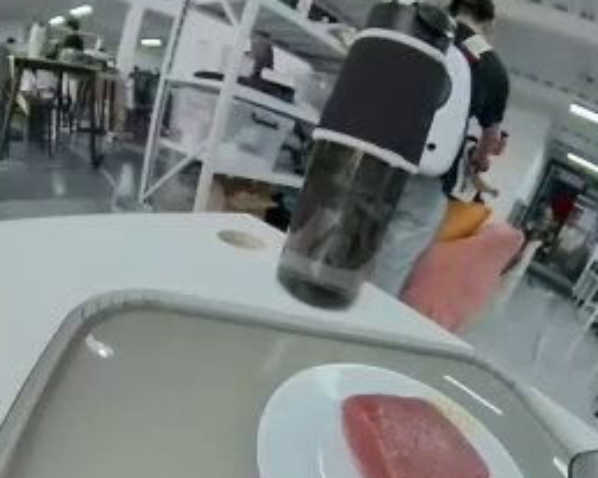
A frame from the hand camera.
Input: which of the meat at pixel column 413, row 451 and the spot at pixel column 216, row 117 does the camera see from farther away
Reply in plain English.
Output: Of the meat at pixel column 413, row 451 and the spot at pixel column 216, row 117, the more remote from the camera is the spot at pixel column 216, row 117.
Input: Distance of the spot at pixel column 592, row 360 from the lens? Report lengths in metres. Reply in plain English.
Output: The spot at pixel column 592, row 360 has a depth from the camera of 2.92 m.
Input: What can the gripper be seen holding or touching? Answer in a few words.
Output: Nothing that can be seen
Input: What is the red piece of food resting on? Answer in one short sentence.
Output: The red piece of food is on a plate.
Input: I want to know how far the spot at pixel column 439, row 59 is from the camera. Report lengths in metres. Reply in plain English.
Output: Measured from the camera, the spot at pixel column 439, row 59 is 0.25 m away.
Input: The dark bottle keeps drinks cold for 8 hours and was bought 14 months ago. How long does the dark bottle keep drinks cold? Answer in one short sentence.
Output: The dark bottle keeps drinks cold for 8 hours.
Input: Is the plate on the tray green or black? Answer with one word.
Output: White
